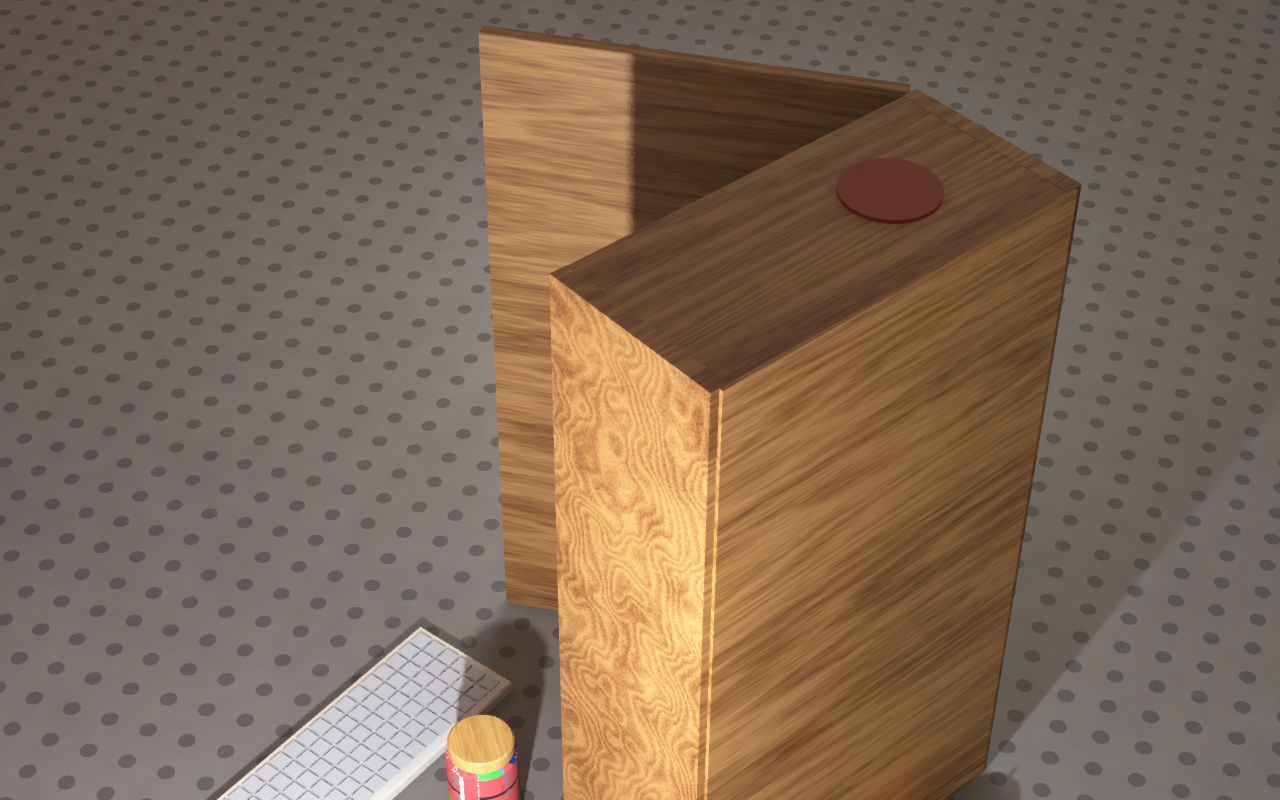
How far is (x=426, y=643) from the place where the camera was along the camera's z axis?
2.35 m

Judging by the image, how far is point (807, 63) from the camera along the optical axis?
324.6 centimetres

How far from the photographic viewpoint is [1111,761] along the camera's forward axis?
2.25 meters

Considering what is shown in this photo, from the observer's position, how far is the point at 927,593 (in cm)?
195.3

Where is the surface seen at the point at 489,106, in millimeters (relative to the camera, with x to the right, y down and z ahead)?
(-135, -264, 1994)

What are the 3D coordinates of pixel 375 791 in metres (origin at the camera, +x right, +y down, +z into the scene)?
(-0.261, 0.387, 2.194)

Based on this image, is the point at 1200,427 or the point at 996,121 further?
the point at 996,121

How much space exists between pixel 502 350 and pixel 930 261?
1.975ft

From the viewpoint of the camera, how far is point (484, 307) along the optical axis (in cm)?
280.6

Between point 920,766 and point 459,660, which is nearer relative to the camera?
point 920,766

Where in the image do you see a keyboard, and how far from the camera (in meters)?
(379, 727), 2.261 meters

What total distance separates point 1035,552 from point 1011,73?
995 millimetres

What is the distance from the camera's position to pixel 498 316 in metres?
2.15

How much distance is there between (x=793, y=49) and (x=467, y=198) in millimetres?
595

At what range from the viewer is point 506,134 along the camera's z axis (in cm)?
201.0

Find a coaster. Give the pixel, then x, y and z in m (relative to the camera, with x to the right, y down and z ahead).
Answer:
(890, 190), at (0.199, -0.166, 1.761)

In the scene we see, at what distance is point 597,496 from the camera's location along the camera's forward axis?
1776mm

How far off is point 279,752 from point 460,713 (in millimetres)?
186

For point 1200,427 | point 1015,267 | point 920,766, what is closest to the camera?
point 1015,267
